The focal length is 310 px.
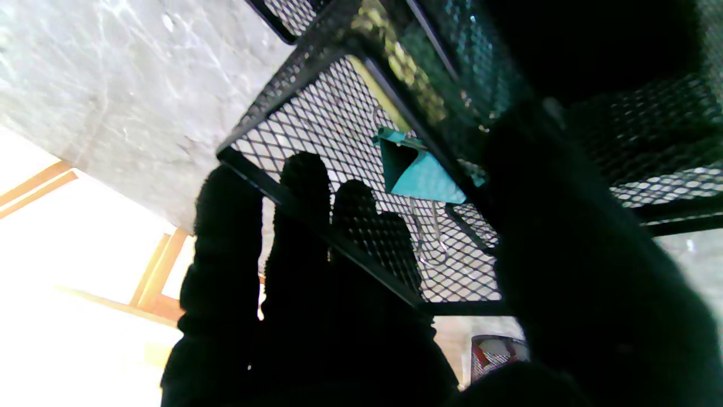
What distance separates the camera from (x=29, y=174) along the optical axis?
31.0 cm

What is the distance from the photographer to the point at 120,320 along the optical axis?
31.9cm

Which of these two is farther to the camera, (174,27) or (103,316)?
(103,316)

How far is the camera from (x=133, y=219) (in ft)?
1.208

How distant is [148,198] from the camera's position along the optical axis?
34.7cm

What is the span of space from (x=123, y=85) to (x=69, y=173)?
0.207 m

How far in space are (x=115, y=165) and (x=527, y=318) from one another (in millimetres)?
370

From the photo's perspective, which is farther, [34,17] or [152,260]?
[152,260]

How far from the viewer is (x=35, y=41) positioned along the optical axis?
0.197 meters

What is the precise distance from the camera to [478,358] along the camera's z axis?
44.6 centimetres

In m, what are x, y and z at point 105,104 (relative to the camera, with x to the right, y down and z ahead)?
(-0.189, -0.077, 0.232)

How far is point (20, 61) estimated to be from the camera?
21.6cm

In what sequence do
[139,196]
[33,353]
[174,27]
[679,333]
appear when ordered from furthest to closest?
1. [139,196]
2. [33,353]
3. [174,27]
4. [679,333]

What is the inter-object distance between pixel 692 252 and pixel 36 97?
494 millimetres

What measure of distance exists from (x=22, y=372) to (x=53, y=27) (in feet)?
0.917

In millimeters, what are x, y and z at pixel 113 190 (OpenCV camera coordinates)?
(-278, -18, 354)

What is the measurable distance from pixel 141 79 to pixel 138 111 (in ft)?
0.122

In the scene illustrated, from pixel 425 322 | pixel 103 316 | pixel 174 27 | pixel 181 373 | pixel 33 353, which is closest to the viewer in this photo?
pixel 181 373

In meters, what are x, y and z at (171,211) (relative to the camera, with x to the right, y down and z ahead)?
(-0.212, 0.006, 0.358)

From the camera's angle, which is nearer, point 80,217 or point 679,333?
point 679,333

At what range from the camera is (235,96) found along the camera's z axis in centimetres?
19.1

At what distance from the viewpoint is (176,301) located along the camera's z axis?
1.194 ft

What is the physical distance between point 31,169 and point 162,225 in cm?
13.4
